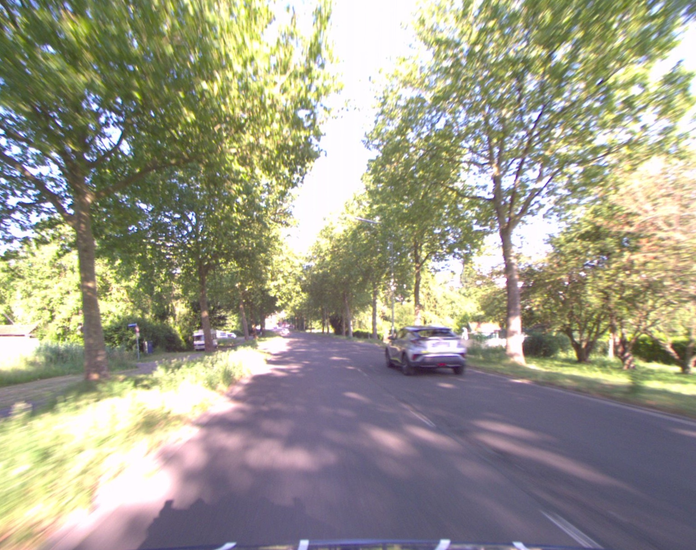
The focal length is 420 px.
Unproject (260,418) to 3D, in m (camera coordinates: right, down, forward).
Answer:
(-1.71, 2.74, 7.57)

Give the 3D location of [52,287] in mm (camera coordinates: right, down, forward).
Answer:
(-27126, 1080, 35555)

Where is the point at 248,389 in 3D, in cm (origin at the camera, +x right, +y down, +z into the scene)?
(-281, 319, 1106)

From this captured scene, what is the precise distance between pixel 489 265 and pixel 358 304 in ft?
118

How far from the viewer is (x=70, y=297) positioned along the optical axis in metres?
33.9

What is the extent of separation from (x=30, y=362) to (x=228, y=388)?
847 inches

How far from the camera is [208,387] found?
30.2 ft

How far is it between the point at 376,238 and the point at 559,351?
16398 millimetres

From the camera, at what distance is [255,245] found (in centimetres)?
2071

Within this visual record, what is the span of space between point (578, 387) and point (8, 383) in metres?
24.0

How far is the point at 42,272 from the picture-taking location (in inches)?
1338

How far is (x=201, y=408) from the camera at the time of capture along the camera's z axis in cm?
762

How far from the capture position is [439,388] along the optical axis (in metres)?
10.4

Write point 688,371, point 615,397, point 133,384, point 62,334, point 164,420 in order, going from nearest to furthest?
point 164,420 < point 615,397 < point 133,384 < point 688,371 < point 62,334

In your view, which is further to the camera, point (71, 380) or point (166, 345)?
point (166, 345)

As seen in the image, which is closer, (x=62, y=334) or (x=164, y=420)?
(x=164, y=420)

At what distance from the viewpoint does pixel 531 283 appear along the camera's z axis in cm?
2610

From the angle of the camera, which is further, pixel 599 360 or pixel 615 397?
pixel 599 360

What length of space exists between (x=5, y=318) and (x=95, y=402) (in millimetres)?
74581

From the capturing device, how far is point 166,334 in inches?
1694

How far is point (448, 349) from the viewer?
11.1m

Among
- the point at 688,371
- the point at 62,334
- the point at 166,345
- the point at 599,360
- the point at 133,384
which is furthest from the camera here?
the point at 166,345

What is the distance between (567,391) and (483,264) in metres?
19.8
